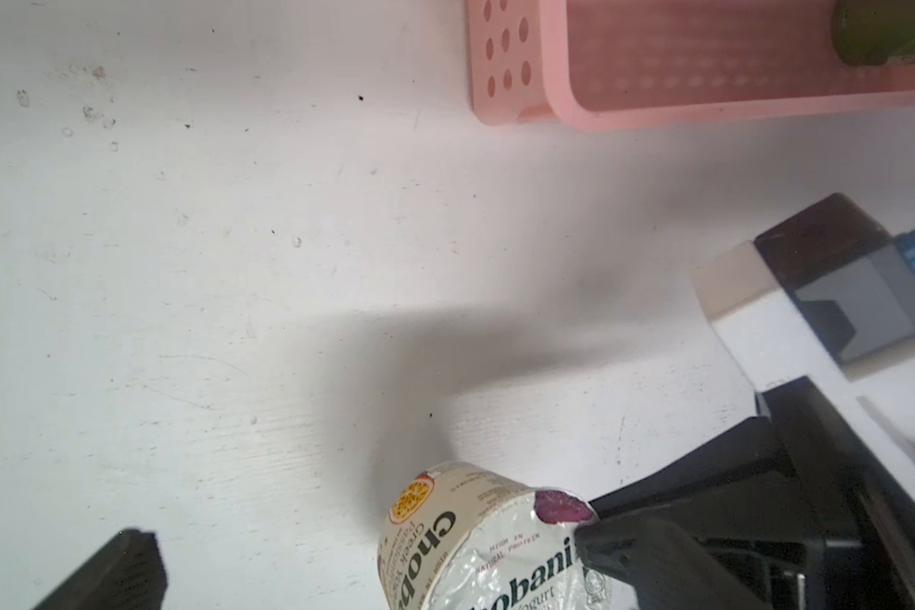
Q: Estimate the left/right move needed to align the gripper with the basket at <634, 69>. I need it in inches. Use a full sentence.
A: The left/right gap between the gripper fingers and the basket at <634, 69> measures 4.9 in right.
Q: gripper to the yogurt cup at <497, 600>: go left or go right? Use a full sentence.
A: To grasp the yogurt cup at <497, 600>, the jaws have to slide right.
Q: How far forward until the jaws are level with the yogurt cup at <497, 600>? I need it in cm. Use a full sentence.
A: Depth-wise, along the approach, the yogurt cup at <497, 600> lies in front of the fingers by 5.5 cm.
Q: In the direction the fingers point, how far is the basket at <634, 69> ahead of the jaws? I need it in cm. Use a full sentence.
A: The basket at <634, 69> lies ahead of the gripper tips, along the gripper axis, by 22.9 cm.
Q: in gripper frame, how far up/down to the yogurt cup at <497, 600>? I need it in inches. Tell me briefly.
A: It's 4.1 in down in the gripper's frame.
